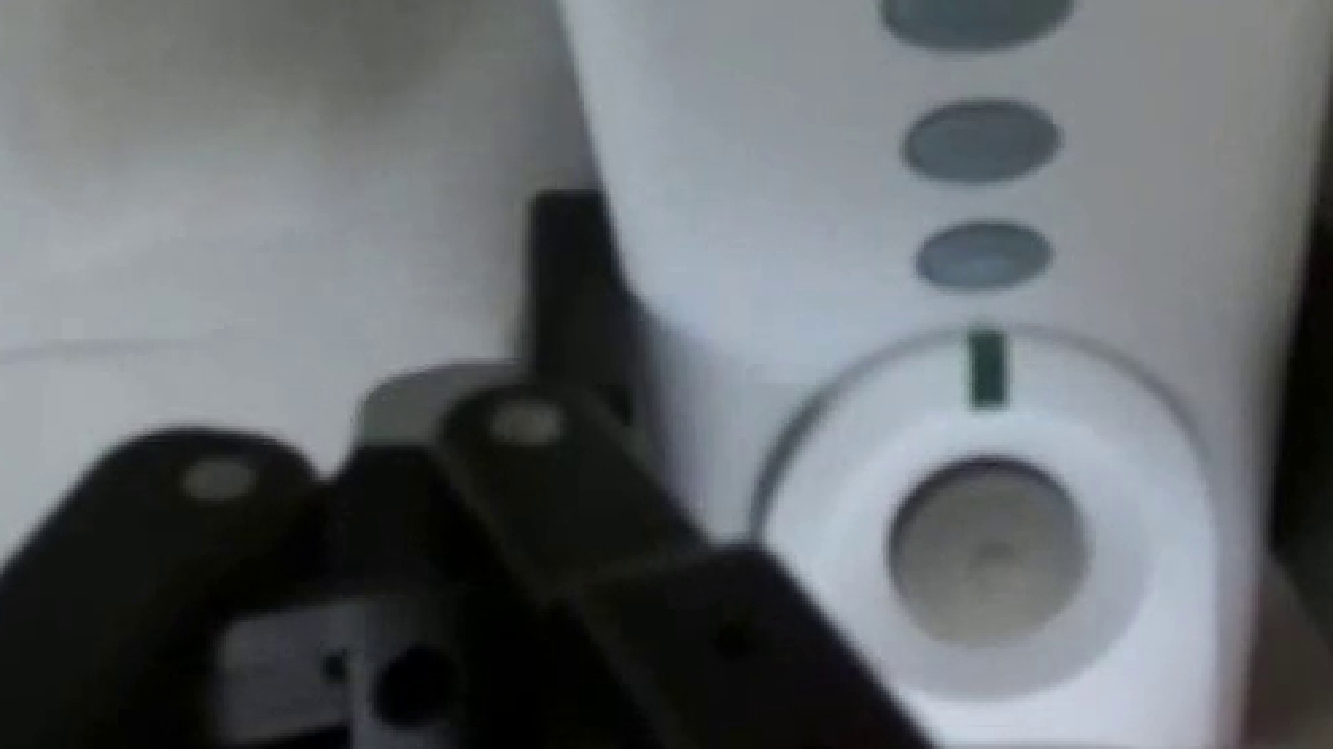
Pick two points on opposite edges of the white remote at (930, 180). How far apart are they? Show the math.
Real size ≈ 5.1 cm
Endpoints: (587, 130), (1306, 236)
Size in the image = √((1306 − 587)² + (236 − 130)²) = 727 px
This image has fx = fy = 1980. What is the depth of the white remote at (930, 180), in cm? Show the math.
Depth = focal length × real size ÷ size in the image = 1980 × 5.1 ÷ 727 = 13.9 cm
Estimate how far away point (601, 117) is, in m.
0.139
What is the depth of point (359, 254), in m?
0.163
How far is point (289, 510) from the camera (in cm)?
11.5
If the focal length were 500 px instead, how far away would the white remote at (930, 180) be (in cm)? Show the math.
Depth = focal length × real size ÷ size in the image = 500 × 5.1 ÷ 727 = 3.5 cm
